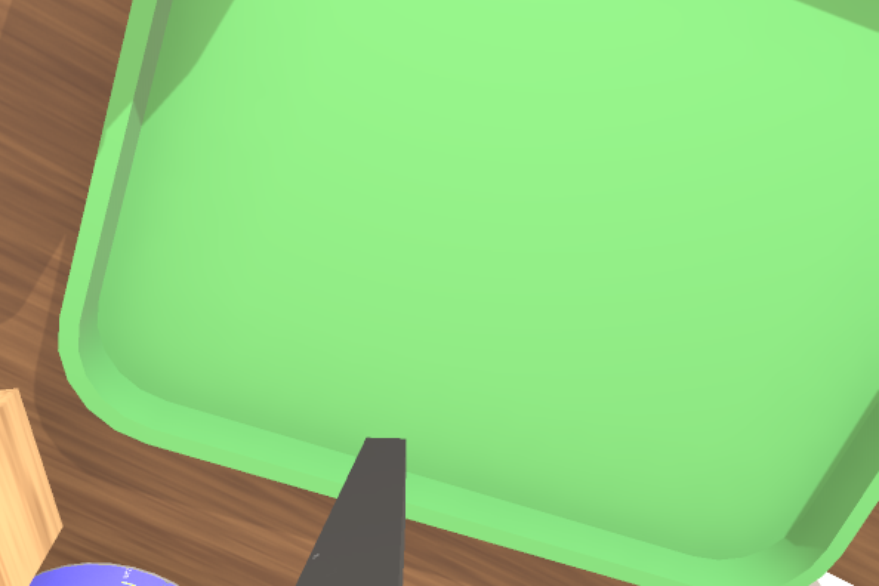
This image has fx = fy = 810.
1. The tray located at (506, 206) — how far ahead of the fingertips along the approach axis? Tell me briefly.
Around 4.8 inches forward.
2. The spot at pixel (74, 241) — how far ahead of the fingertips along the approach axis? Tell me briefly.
Around 4.7 inches forward.
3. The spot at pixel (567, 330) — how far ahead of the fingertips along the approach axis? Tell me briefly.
Around 4.8 inches forward.
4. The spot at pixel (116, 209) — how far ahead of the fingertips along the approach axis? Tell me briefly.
Around 4.4 inches forward.
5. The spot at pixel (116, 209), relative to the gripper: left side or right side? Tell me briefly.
Left, as far as I can tell.
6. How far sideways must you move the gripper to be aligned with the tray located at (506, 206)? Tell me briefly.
0.3 inches left or so.
